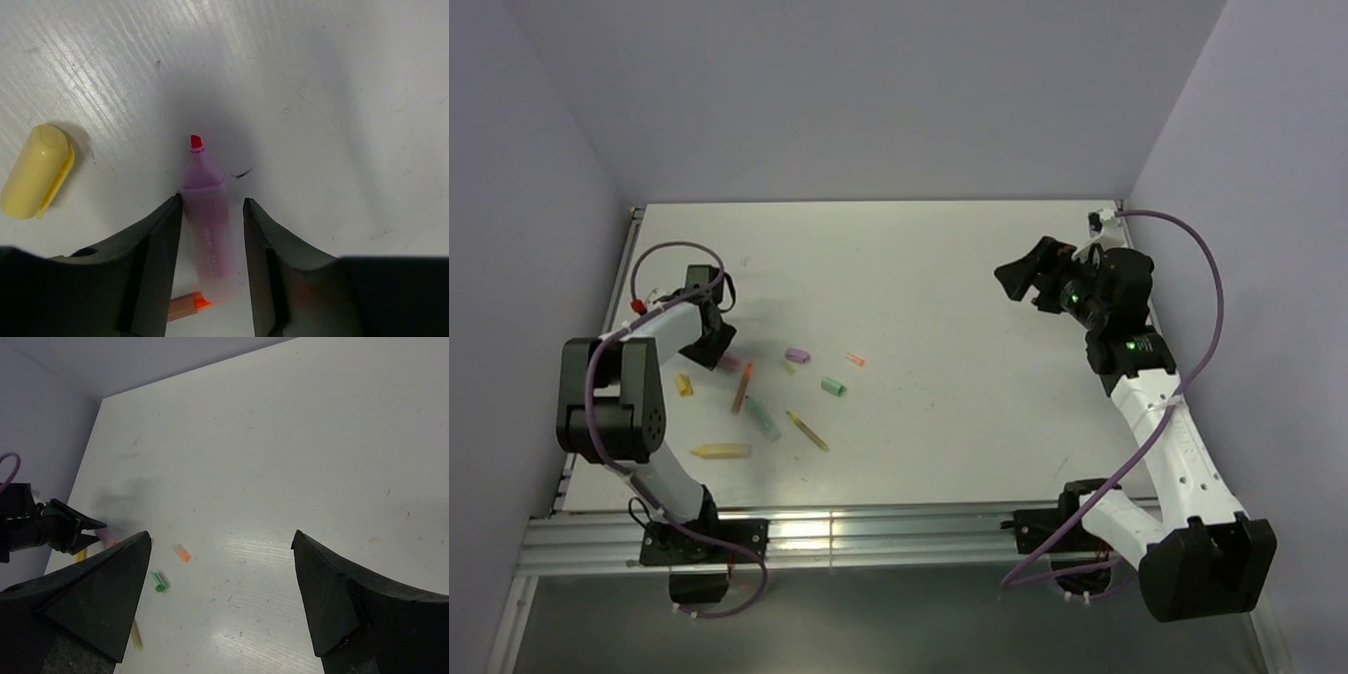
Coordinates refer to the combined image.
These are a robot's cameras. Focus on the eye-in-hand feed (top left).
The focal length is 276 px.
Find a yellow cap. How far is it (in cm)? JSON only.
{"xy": [35, 179], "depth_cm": 11.9}
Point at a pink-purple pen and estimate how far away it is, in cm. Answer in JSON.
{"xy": [208, 231], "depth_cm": 14.7}
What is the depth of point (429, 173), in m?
0.168
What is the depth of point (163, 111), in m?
0.134
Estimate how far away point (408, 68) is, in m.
0.142
